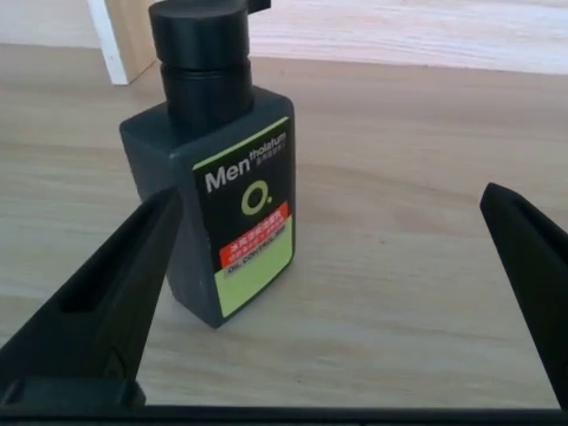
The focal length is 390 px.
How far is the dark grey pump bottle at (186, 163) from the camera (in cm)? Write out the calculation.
True size ≈ 6.9 cm
Edges: (129, 165), (294, 161)
Size in the image = √((294 − 129)² + (165 − 161)²) = 165 px
Distance from the camera = focal length × true size / size in the image = 390 × 6.9 / 165 = 16.3 cm
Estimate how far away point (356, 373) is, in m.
0.17
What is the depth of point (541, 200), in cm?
26.7
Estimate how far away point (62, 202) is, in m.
0.26
